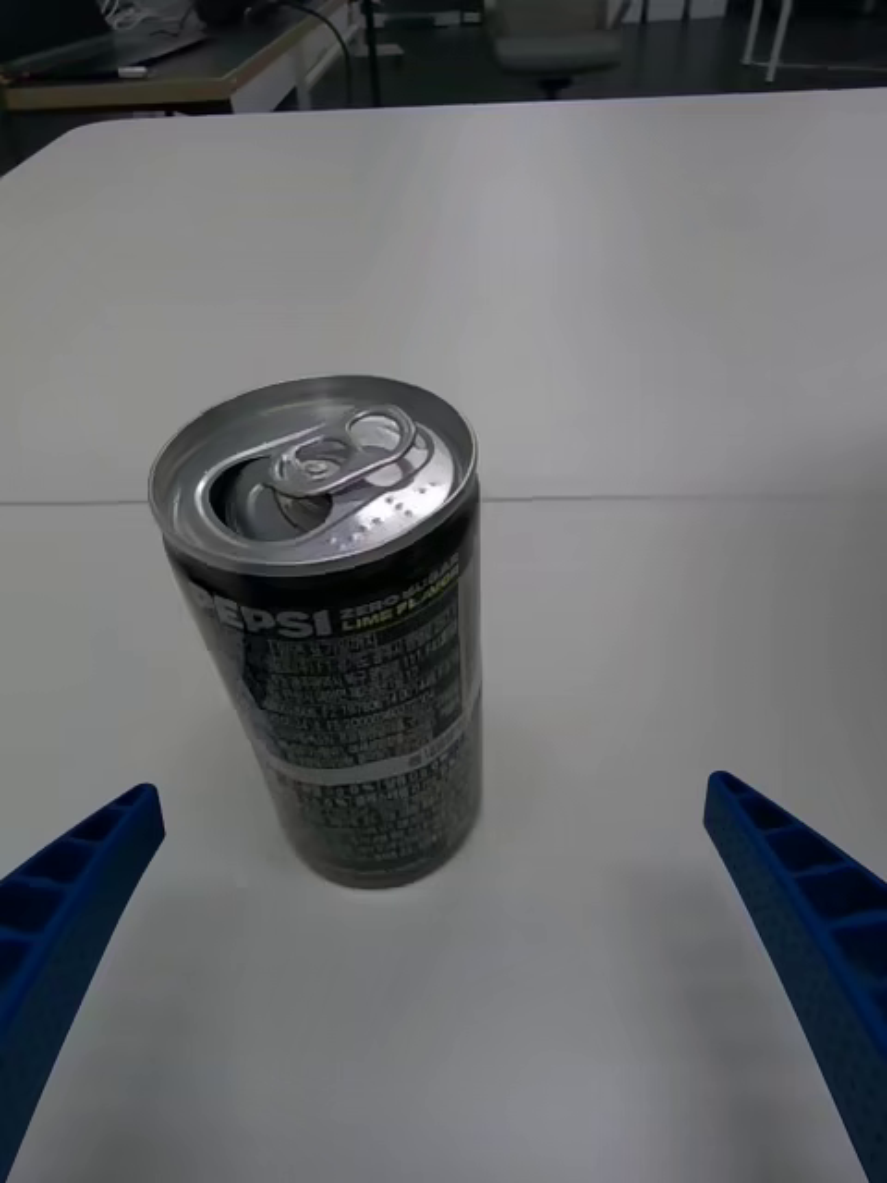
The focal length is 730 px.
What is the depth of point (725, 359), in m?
0.34
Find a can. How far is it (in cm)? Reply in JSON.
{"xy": [333, 568], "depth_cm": 10.3}
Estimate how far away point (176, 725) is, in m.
0.21
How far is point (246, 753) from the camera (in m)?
0.20
